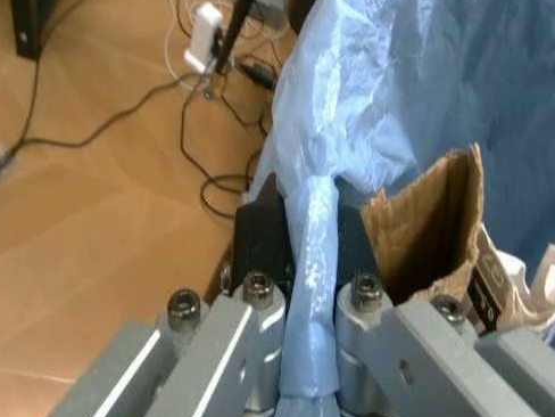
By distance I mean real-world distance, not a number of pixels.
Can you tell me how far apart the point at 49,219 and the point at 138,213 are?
202 mm

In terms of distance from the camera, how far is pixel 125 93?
1100 millimetres

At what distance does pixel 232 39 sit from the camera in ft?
3.49

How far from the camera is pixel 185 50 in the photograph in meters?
1.29

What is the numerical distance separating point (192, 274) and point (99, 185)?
0.983 feet

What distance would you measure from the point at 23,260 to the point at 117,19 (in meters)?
0.72

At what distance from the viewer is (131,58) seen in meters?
1.17

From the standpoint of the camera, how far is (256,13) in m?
1.53

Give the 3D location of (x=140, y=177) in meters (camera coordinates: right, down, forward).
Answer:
(-0.374, -0.064, 0.991)

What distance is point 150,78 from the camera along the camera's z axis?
116.8cm

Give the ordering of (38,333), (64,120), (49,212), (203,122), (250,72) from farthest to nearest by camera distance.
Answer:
(250,72)
(203,122)
(64,120)
(49,212)
(38,333)

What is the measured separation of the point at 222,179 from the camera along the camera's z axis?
1.10 metres

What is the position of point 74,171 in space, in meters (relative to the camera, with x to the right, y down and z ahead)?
(-0.522, -0.071, 0.923)

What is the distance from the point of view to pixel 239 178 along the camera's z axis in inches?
44.50

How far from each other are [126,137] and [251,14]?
751 mm

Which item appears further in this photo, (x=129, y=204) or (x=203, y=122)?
(x=203, y=122)

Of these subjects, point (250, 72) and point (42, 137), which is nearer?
point (42, 137)
